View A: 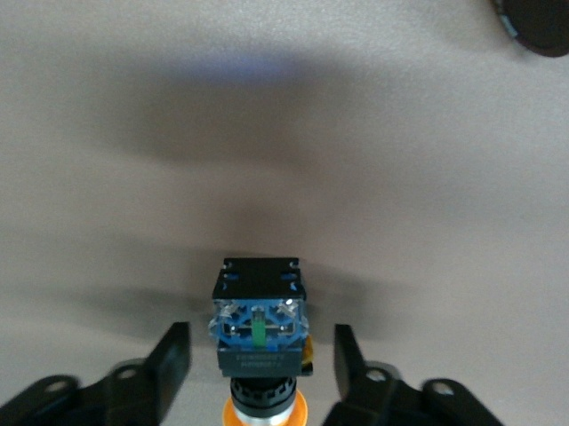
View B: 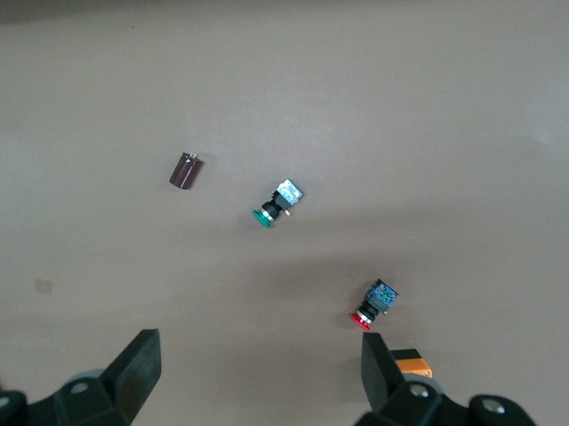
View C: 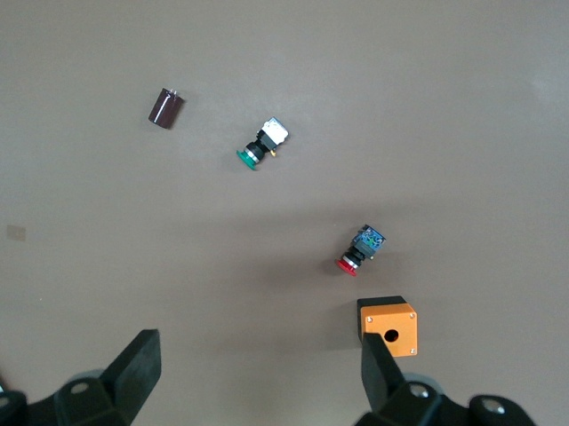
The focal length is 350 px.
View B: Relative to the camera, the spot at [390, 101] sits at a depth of 52.5 cm.
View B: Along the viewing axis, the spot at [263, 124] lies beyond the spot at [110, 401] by 42.5 cm.
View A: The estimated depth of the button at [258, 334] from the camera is 13.0 cm.
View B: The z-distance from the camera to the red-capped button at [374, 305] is 53.5 cm.
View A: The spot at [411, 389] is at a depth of 11.3 cm.
